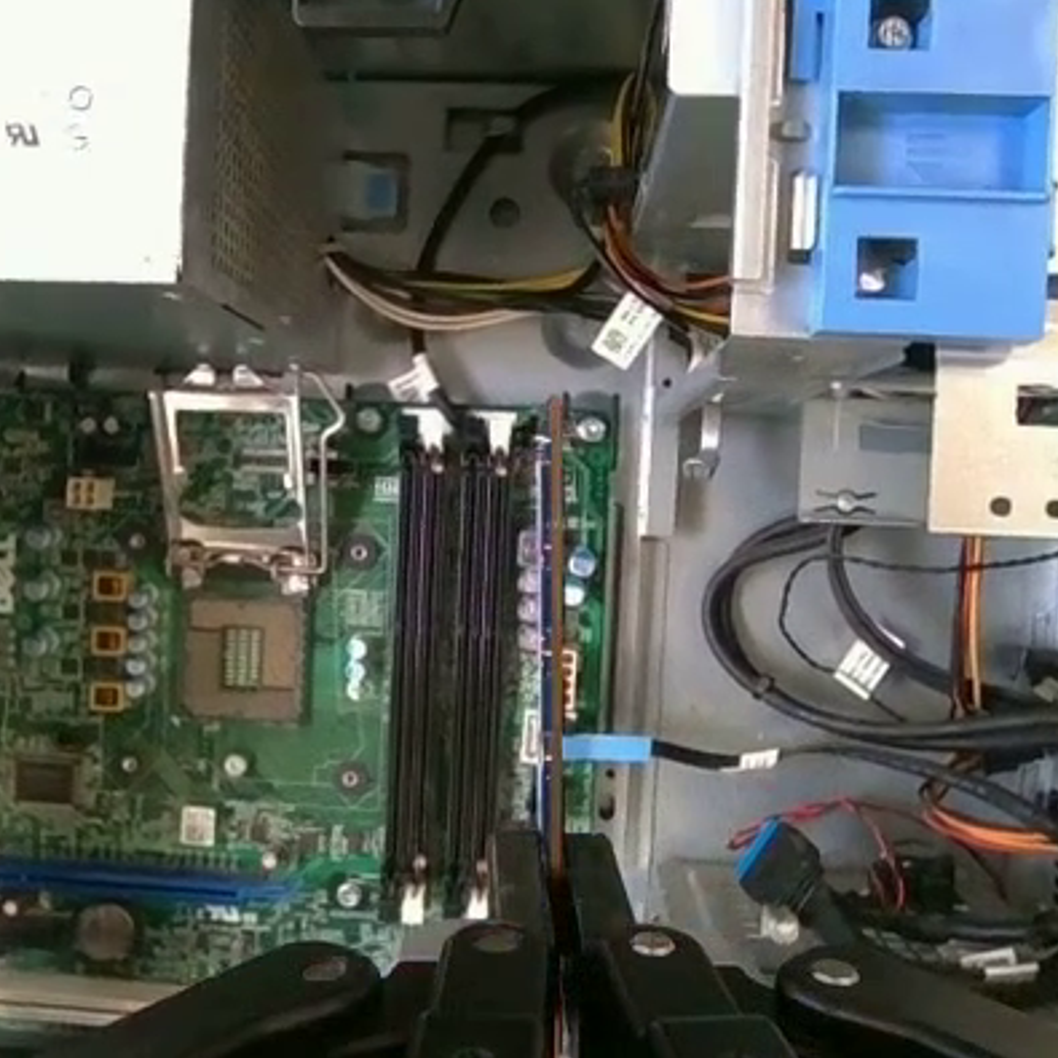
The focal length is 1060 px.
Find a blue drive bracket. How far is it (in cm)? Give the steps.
Location: (925, 38)
Edges: (792, 103), (1051, 114)
Size in the image = sqrt((1051 - 792)**2 + (114 - 103)**2) = 259 px
Actual size ~ 4.4 cm
Depth = focal length * actual size / size in the image = 1060 * 4.4 / 259 = 18.0 cm
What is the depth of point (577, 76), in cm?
33.6
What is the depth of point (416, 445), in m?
0.33
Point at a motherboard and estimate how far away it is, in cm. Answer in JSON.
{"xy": [271, 641], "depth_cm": 34.8}
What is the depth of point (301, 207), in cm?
29.9
